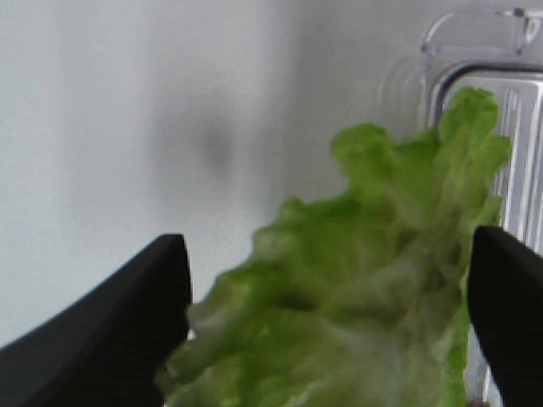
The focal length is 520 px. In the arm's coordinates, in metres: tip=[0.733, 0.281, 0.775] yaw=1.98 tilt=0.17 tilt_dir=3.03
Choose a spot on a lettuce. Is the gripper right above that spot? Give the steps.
Lettuce: pixel (343, 309)
Where the gripper would land: (326, 267)
Error right in the picture: about 0.001 m
Error up in the picture: about 0.005 m (measured parallel to the ground, though from here the point appears below the landing spot)
Picture right, in the arm's axes = (cos(yaw), sin(yaw)) = (cos(1.98), sin(1.98)) = (-0.398, 0.917)
Picture up, in the arm's axes = (-sin(yaw), cos(yaw)) = (-0.917, -0.398)
Move = error right * picture right + error up * picture up = 0.001 * (-0.398, 0.917) + 0.005 * (-0.917, -0.398) = (-0.005, -0.001) m
Target = tip + move = (0.733, 0.281) + (-0.005, -0.001) = (0.728, 0.280) m
Distance to move = sqrt((-0.005)^2 + (-0.001)^2) = 0.005 m
Lined up (within 0.02 m)? 0.005 < 0.02, so yes
